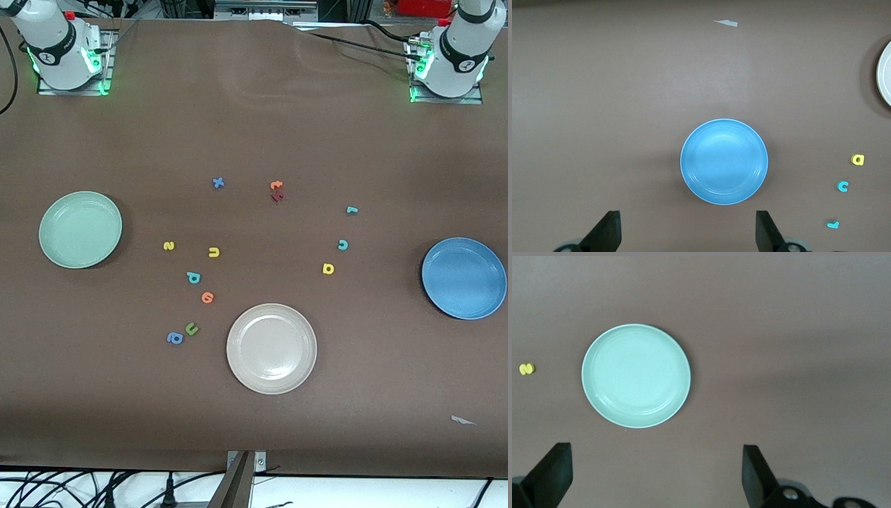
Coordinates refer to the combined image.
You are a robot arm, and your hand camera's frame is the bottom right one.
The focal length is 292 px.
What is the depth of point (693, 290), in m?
0.521
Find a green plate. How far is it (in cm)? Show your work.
Pixel: (635, 375)
Endpoints: (581, 375), (690, 375)
Apparent span = 690 - 581 = 109 px
Physical span ≈ 20.1 cm
Distance = focal length * physical span / apparent span = 292 * 20.1 / 109 = 53.8 cm
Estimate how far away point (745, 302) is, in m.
0.524
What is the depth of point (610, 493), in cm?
61.0
